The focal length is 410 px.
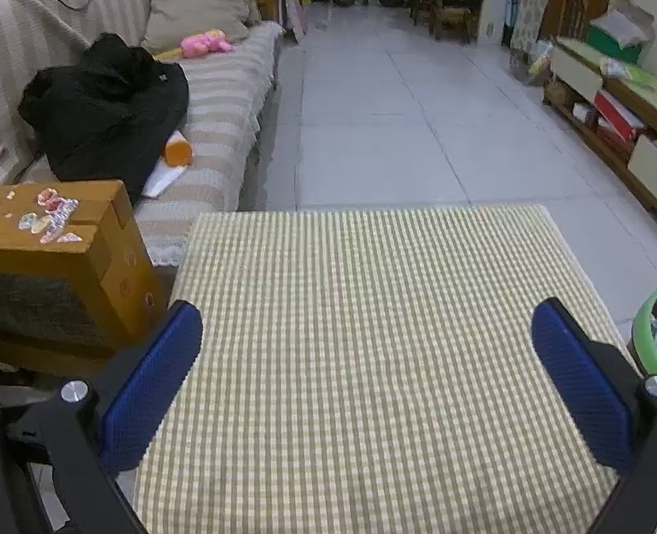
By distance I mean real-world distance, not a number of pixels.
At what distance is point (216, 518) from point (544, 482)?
11.57 inches

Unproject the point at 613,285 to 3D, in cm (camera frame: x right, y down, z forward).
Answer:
(86.3, 9.8, 103.6)

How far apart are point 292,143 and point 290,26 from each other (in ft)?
5.282

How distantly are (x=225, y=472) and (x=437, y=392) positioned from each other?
0.219 meters

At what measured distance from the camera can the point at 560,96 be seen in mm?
1775

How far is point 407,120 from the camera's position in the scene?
178.3 cm

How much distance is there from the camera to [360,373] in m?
0.410

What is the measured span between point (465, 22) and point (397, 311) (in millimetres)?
3176

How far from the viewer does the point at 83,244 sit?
32.7 cm

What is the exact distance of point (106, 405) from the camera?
0.075m

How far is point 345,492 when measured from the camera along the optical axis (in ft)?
1.059

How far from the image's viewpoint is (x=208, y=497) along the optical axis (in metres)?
0.314

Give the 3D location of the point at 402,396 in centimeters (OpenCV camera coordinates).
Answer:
(7.1, 13.1, 39.1)

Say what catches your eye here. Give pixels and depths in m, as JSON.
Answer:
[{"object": "wooden box", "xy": [41, 249], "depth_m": 0.320}, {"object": "black jacket", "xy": [107, 104], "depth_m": 0.735}, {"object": "yellow checked cloth", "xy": [372, 335], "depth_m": 0.443}]

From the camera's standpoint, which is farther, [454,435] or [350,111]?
[350,111]

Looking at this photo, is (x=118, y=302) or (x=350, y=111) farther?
(x=350, y=111)

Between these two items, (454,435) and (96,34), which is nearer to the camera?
(454,435)

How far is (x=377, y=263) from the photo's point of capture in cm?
52.2
